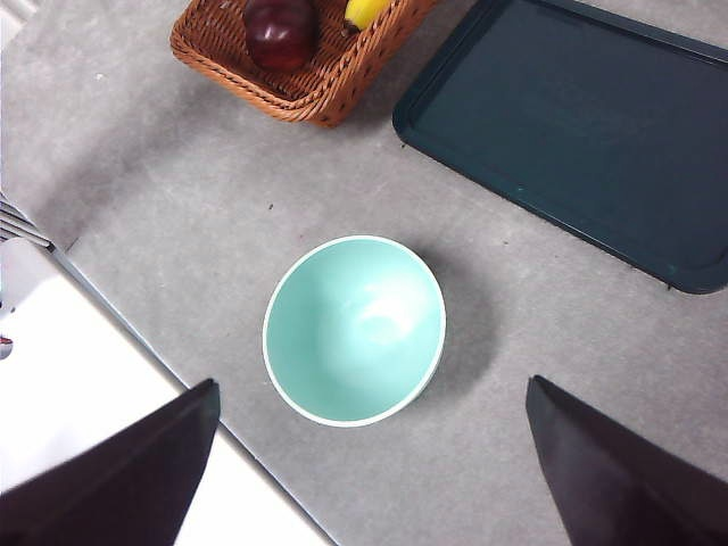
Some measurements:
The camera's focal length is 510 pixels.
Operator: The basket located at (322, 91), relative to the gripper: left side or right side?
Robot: left
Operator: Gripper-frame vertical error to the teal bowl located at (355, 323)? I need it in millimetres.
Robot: down 95 millimetres
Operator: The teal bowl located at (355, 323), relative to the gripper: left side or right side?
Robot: left
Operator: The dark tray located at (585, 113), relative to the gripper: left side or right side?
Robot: right
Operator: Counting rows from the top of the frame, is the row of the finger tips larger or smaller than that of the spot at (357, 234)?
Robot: larger
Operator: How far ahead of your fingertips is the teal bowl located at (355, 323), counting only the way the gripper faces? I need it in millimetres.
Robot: 223 millimetres
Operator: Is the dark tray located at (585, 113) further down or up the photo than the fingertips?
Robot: up
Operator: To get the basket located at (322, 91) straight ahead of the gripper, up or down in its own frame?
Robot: up
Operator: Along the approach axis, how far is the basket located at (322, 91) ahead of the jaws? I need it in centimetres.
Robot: 29.3 centimetres
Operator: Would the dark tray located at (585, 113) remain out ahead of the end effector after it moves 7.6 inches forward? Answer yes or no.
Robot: yes
